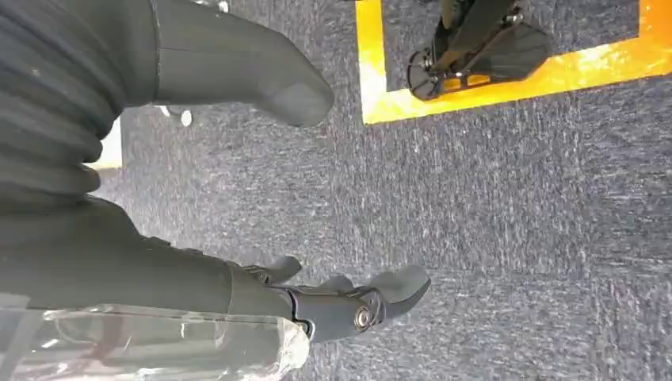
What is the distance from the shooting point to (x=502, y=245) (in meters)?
0.593

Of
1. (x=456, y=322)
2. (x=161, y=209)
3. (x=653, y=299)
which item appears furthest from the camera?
(x=161, y=209)

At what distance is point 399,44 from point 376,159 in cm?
22.8

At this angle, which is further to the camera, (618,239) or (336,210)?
(336,210)

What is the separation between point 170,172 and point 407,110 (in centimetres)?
75.7

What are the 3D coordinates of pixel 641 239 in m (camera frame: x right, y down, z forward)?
(0.448, 0.068, 0.499)

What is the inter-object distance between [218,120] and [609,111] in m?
0.846

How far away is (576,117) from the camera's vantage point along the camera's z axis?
0.532 metres

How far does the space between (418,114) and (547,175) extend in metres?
0.244

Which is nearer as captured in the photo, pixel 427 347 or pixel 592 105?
pixel 592 105

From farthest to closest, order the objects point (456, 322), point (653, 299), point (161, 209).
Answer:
point (161, 209)
point (456, 322)
point (653, 299)

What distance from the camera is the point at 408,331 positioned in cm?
68.6

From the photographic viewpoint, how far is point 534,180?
1.850 ft

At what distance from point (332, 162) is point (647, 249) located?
0.553 m

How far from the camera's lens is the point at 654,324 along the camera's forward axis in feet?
1.635

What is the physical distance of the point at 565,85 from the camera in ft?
1.766

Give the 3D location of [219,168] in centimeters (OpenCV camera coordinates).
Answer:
(-32.2, -6.7, 93.9)

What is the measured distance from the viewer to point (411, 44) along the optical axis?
0.659 m

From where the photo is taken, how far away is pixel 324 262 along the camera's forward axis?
77.8 cm

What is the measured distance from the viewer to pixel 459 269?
0.631 metres

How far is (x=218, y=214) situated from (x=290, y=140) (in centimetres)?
31.4

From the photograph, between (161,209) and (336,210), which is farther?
(161,209)

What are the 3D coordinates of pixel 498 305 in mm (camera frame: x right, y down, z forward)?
(285, 199, 601)
